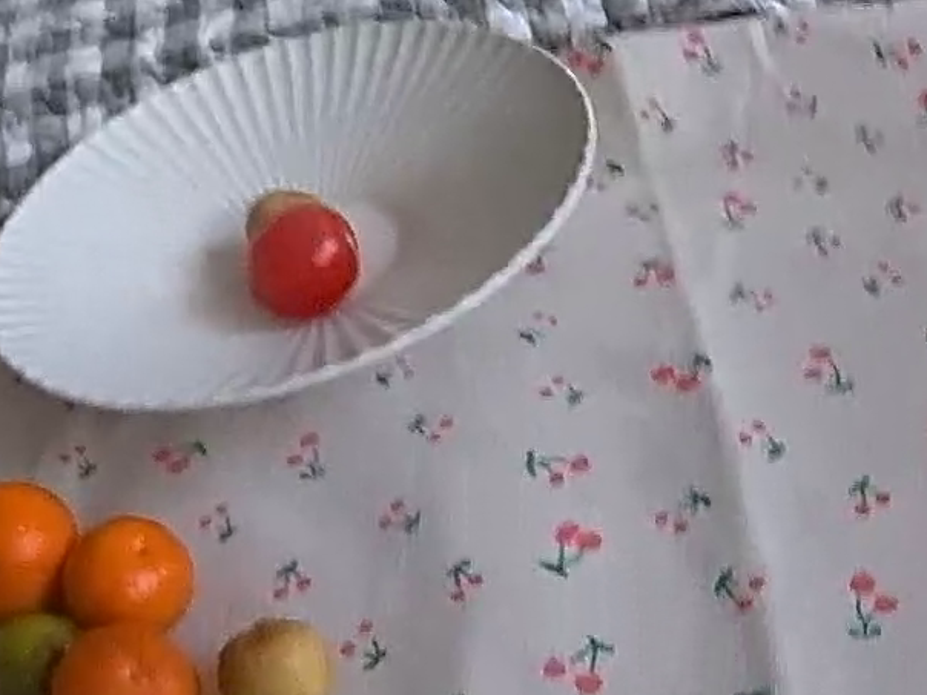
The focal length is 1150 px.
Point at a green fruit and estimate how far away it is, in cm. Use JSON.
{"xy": [19, 651], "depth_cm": 29.5}
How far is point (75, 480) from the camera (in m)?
0.37
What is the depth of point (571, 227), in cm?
37.7
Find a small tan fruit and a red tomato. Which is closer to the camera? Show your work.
Small tan fruit: pixel (273, 671), depth ≈ 26.9 cm
Red tomato: pixel (300, 269), depth ≈ 36.5 cm
Comparison: 26.9 < 36.5
Answer: small tan fruit
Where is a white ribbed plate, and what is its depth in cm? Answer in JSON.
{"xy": [453, 138], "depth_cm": 39.9}
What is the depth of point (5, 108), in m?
0.49
